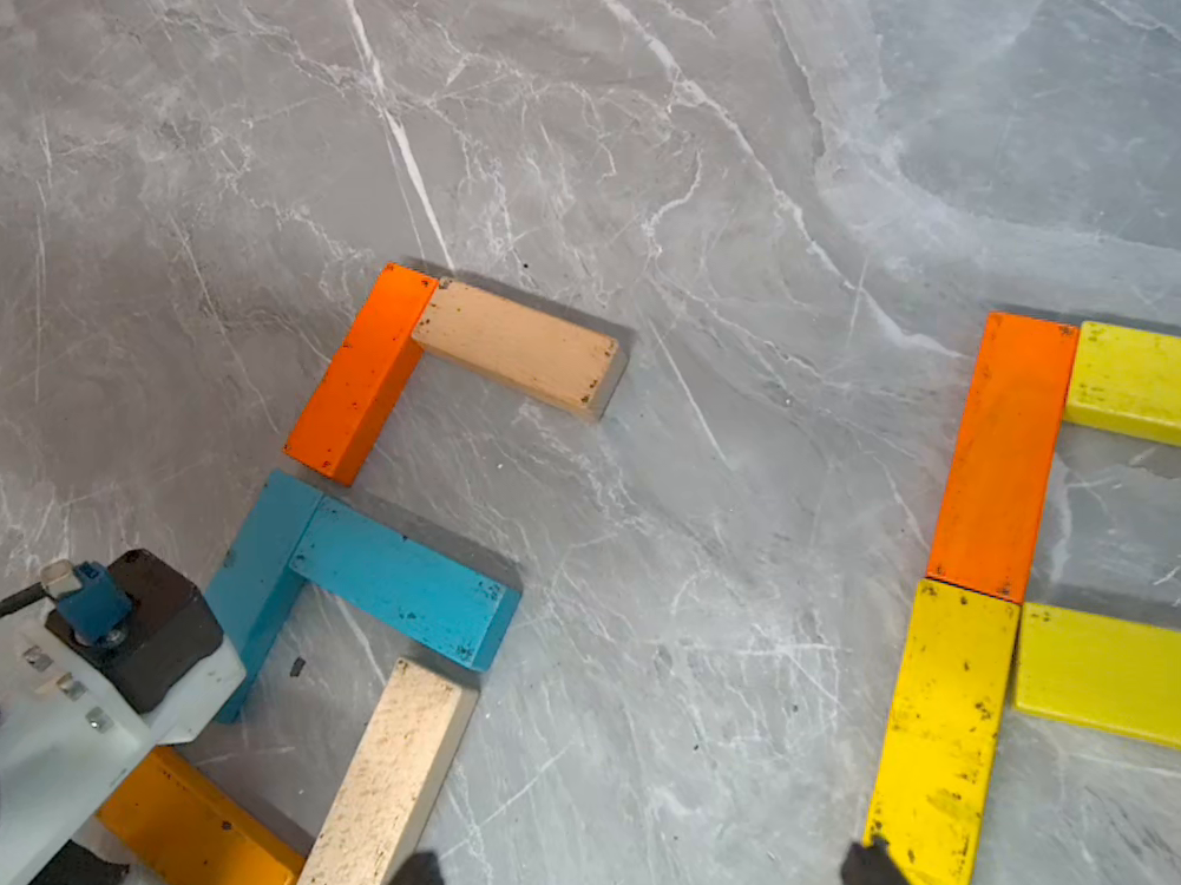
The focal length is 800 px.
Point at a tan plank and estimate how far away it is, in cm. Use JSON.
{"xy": [393, 780], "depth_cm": 27.3}
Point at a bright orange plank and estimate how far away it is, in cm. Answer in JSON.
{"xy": [378, 358], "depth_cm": 33.2}
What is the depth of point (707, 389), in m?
0.305
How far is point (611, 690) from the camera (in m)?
0.277
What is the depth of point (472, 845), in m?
0.272
